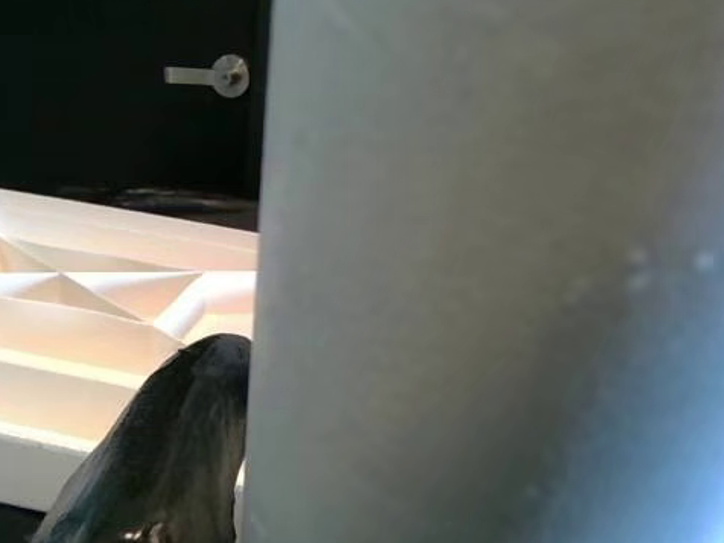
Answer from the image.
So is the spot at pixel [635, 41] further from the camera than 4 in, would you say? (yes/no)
no

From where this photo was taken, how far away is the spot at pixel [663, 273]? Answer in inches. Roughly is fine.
2 in

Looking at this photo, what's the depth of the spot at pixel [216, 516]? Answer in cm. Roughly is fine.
7 cm

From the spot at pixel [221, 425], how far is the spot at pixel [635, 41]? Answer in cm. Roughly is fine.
6 cm

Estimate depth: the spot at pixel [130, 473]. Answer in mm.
60 mm

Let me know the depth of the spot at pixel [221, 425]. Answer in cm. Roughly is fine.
7 cm

